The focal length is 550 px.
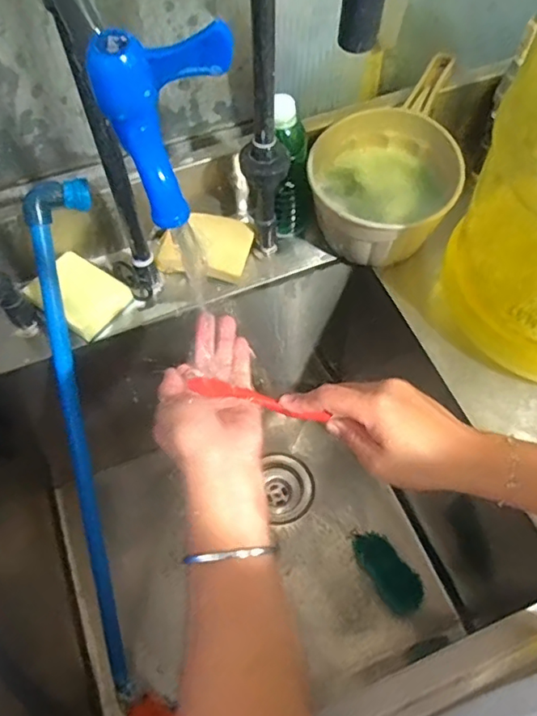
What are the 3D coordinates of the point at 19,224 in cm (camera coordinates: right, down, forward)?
(-27.5, -14.8, 61.3)

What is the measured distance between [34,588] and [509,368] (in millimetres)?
707

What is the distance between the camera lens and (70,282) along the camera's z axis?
65.1cm

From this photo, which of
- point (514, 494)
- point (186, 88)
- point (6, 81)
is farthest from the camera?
point (186, 88)

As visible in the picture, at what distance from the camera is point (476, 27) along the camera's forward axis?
0.759 metres

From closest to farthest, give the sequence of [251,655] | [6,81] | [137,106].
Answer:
1. [137,106]
2. [251,655]
3. [6,81]

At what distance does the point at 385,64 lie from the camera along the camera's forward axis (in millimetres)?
744

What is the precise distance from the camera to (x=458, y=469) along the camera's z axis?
0.388 meters

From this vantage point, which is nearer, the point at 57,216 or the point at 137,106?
the point at 137,106

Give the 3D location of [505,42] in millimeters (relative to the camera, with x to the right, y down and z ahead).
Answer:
(329, -439, 772)

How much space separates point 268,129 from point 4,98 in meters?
0.329

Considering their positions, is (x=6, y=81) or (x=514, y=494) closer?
(x=514, y=494)

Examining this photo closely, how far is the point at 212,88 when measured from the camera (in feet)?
2.378

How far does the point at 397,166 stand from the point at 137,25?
34.1 centimetres

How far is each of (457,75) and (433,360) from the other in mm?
392

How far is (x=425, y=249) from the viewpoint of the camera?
0.693 metres

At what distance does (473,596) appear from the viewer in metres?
0.790

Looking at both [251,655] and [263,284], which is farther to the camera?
[263,284]

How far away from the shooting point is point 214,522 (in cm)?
36.0

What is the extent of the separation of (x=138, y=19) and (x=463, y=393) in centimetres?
55.3

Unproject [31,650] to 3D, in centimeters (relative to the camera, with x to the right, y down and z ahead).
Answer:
(-32.5, 40.2, 76.2)

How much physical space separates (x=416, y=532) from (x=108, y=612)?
459mm

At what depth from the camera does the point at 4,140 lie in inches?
26.70
